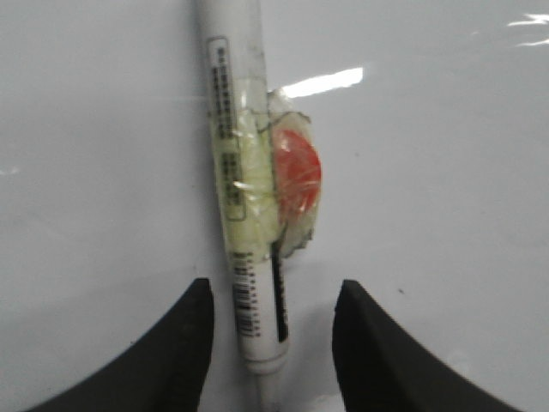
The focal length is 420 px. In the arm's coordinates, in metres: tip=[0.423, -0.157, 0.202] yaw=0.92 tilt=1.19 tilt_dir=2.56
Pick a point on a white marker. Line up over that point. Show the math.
White marker: pixel (232, 21)
Going straight down, the gripper lands at: (273, 309)
Offset right in the picture ≈ -0.001 m
Offset up in the picture ≈ 0.037 m
Picture right, in the arm's axes = (cos(yaw), sin(yaw)) = (cos(0.92), sin(0.92)) = (0.606, 0.796)
Picture up, in the arm's axes = (-sin(yaw), cos(yaw)) = (-0.796, 0.606)
Move = offset right × picture right + offset up × picture up = -0.001 × (0.606, 0.796) + 0.037 × (-0.796, 0.606) = (-0.030, 0.022) m
Goal = tip + move = (0.423, -0.157) + (-0.030, 0.022) = (0.393, -0.135) m
Length of the move = √((-0.030)² + 0.022²) = 0.037 m
Lined up already (within 0.02 m)? 0.037 ≥ 0.02, so no
